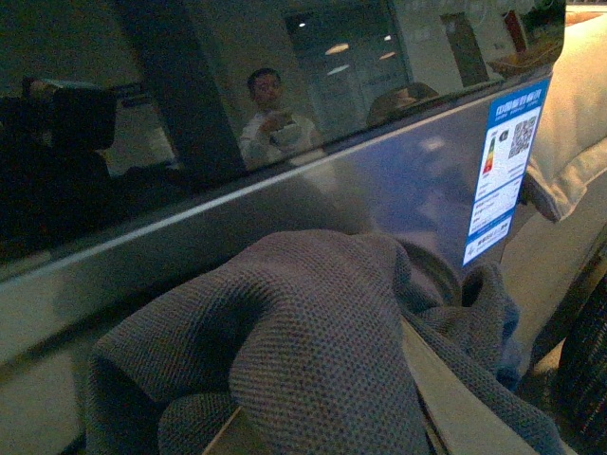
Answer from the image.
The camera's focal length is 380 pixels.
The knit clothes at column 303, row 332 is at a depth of 6.0 cm.
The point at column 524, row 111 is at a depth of 24.8 cm.
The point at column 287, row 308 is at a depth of 6.2 cm.
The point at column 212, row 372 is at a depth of 7.7 cm.
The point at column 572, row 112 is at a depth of 38.3 cm.
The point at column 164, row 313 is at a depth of 7.4 cm.
